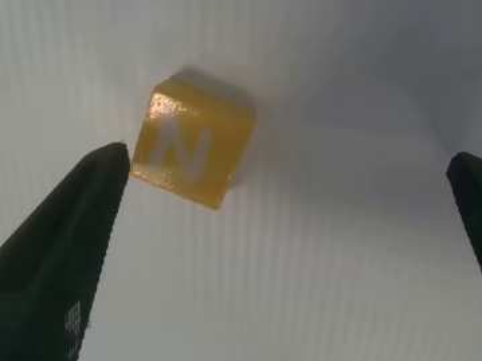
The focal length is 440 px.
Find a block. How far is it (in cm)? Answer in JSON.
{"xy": [196, 128], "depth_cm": 12.2}
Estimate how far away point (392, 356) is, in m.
0.17
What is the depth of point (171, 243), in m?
0.16
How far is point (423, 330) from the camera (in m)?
0.16
